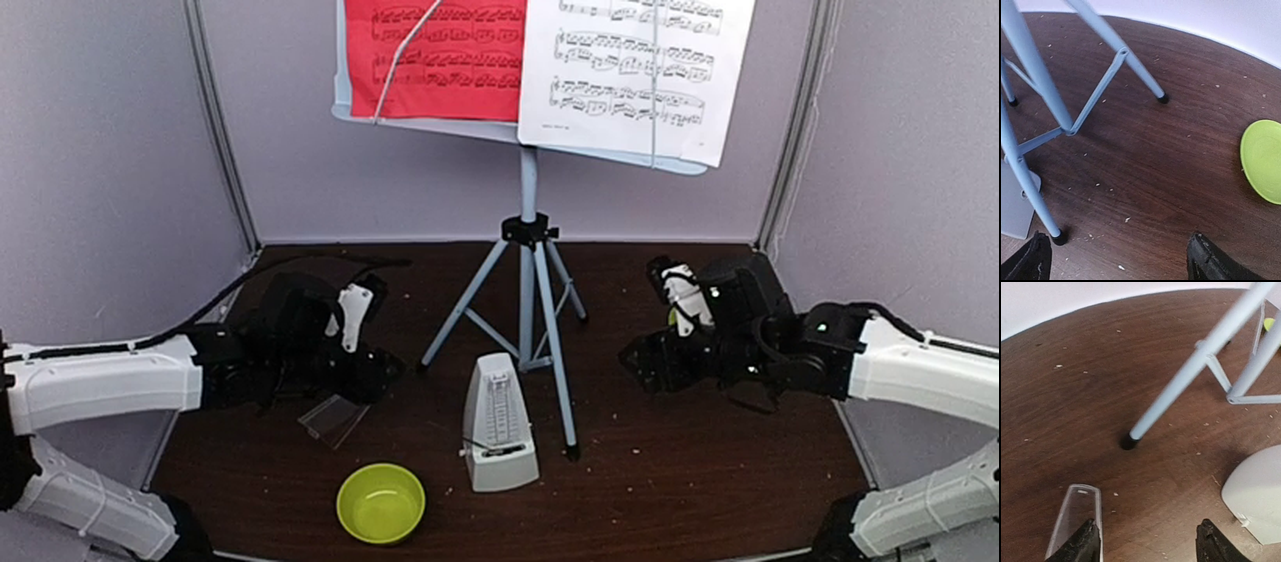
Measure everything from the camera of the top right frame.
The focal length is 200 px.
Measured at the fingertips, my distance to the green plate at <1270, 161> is 31.3 cm.
